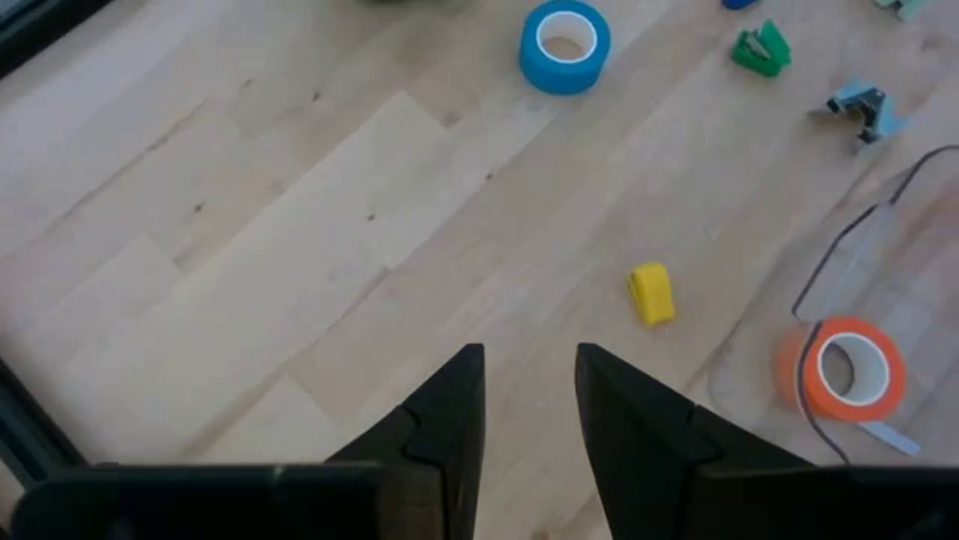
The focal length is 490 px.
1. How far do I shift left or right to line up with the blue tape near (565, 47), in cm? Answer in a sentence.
Measured sideways from the fingers, the position of the blue tape near (565, 47) is 4.9 centimeters right.
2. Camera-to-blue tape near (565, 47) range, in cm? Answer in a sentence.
From the lens, the blue tape near (565, 47) is about 35.3 centimeters away.
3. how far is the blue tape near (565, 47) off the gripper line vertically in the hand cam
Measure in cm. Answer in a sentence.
The vertical component of the blue tape near (565, 47)'s offset from the gripper axis, in the wrist image, is 9.1 centimeters up.
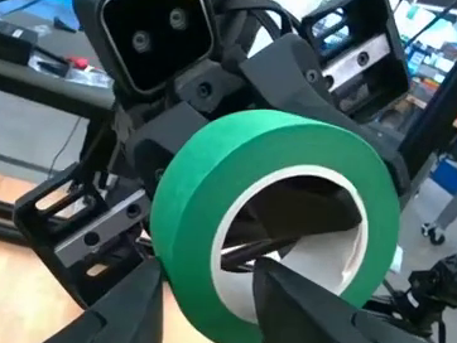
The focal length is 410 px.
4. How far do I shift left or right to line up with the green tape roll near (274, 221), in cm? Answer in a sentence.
Measured sideways from the fingers, the position of the green tape roll near (274, 221) is 2.1 centimeters right.
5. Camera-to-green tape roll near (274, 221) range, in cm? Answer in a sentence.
From the lens, the green tape roll near (274, 221) is about 11.9 centimeters away.
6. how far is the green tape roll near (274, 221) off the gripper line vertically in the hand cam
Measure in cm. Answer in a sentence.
The vertical component of the green tape roll near (274, 221)'s offset from the gripper axis, in the wrist image, is 0.9 centimeters up.
